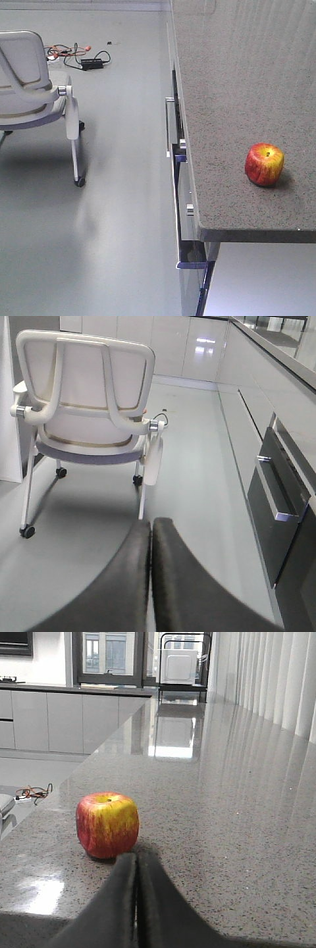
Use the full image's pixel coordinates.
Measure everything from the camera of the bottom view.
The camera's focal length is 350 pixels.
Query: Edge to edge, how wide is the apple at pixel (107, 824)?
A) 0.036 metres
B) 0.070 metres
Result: B
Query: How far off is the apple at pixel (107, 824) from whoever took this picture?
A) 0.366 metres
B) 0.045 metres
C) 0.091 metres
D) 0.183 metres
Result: A
